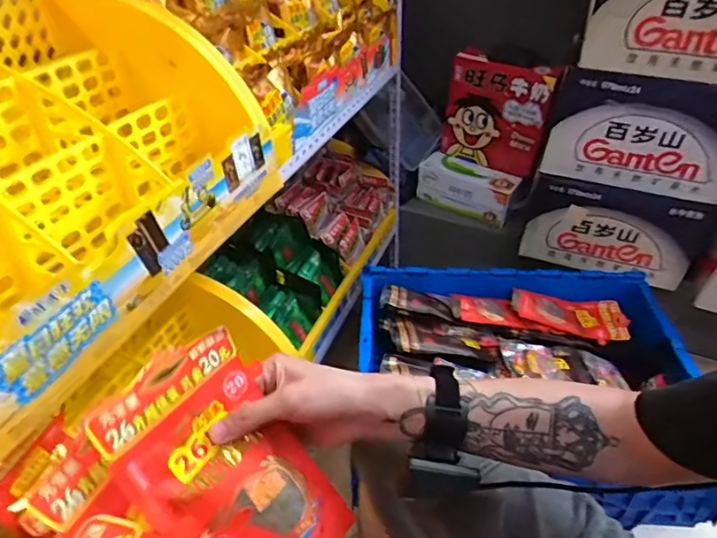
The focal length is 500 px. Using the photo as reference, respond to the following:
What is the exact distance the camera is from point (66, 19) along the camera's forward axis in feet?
2.242

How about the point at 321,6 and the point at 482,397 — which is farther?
the point at 321,6

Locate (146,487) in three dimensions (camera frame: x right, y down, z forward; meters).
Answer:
(-0.150, 0.154, 0.355)

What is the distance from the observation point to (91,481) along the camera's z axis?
34.5cm

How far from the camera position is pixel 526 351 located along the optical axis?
0.935 metres

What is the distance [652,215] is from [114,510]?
1178mm

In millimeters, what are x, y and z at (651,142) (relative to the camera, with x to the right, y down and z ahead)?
(604, -262, 1034)

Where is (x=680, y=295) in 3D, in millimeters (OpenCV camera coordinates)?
(770, 62, 1201)

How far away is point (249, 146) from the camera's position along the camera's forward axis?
65.6cm

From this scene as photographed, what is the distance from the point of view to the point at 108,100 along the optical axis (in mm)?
691

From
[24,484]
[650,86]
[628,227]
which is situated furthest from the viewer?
[628,227]

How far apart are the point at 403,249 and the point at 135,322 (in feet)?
3.661

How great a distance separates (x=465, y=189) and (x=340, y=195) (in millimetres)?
357

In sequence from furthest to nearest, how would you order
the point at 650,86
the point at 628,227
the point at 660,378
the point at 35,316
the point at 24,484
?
1. the point at 628,227
2. the point at 650,86
3. the point at 660,378
4. the point at 24,484
5. the point at 35,316

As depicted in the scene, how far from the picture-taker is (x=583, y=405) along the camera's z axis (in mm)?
422

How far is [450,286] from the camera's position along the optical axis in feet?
3.606

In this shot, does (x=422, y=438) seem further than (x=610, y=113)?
No

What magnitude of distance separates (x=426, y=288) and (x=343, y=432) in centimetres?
70.1

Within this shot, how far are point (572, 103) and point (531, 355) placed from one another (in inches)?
22.52

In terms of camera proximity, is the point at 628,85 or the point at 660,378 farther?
the point at 628,85

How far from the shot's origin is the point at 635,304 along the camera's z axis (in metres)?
1.042

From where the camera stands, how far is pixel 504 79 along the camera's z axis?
129.8 centimetres

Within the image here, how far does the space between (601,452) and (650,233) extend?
90.0cm
